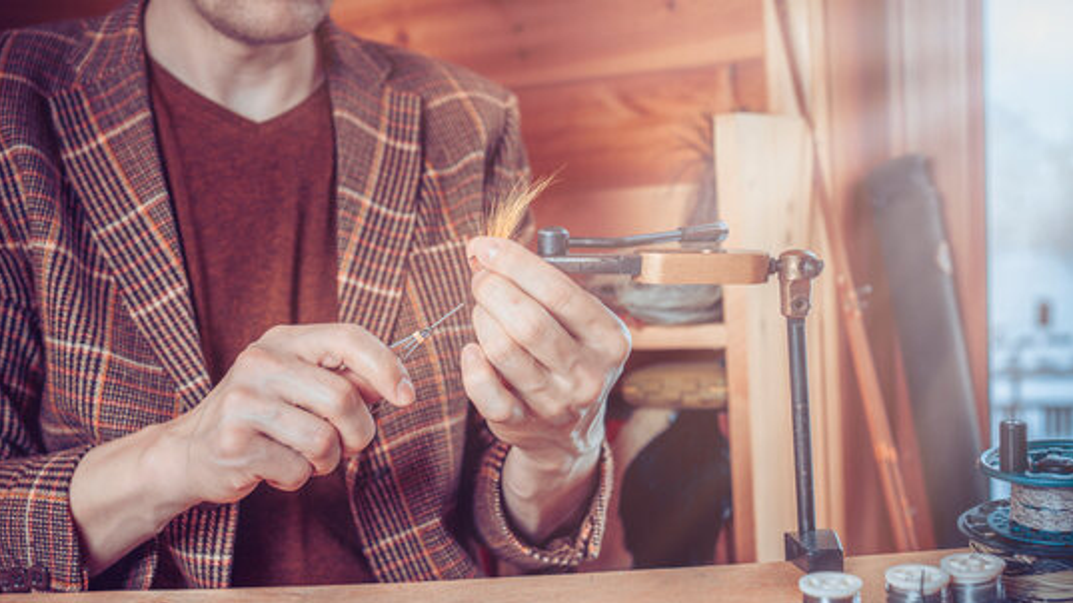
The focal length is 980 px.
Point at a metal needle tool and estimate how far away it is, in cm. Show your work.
Position in the image: (414, 344)
Edge pixels: (370, 412), (460, 302)
Size in the image = sqrt((460 - 370)**2 + (412 - 302)**2) = 142 px
Physical size ~ 10.0 cm
Distance = focal length * physical size / size in the image = 980 * 10.0 / 142 = 69.0 cm
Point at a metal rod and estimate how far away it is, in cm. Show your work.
Position in the image: (800, 426)
Edge pixels: (796, 318), (806, 534)
Size in the image = sqrt((806 - 796)**2 + (534 - 318)**2) = 216 px
Physical size ~ 13.8 cm
Distance = focal length * physical size / size in the image = 980 * 13.8 / 216 = 62.6 cm
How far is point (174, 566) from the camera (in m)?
0.835
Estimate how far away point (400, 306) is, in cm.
88.8
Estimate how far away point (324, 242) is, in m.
0.935
